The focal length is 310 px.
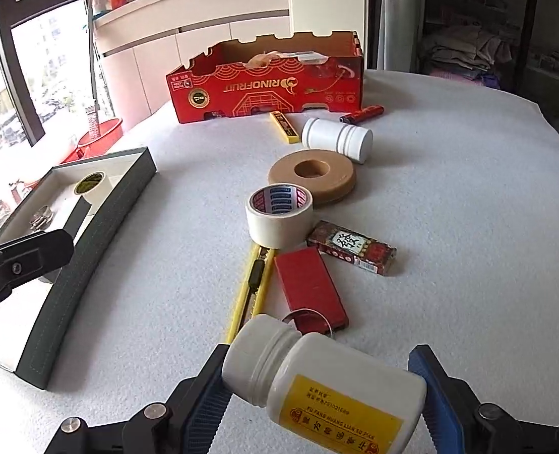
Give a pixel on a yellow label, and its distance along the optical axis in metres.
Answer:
[328,395], 0.075 metres

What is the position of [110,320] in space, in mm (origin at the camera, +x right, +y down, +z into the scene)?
(-140, 69, 218)

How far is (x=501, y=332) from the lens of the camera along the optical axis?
0.164 meters

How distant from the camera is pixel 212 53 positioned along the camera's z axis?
545 millimetres

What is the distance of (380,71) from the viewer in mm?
568

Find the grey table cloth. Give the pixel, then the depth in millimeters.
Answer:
(472,227), 237 millimeters

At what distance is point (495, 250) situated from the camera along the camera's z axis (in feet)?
0.706

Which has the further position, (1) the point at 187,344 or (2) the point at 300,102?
(2) the point at 300,102

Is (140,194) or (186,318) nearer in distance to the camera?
(186,318)

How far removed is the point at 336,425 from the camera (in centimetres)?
7.1

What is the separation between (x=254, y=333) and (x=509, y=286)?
0.681 ft

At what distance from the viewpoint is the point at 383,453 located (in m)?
0.064

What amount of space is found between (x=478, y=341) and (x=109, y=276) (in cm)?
30.3

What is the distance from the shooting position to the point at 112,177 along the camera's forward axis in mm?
377

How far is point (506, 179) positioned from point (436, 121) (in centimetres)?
14.6

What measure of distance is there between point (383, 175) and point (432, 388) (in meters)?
0.254

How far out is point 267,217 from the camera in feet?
0.722

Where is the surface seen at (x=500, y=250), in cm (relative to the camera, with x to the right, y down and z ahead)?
(18.5, 1.4, 21.4)

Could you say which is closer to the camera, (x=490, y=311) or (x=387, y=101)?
(x=490, y=311)
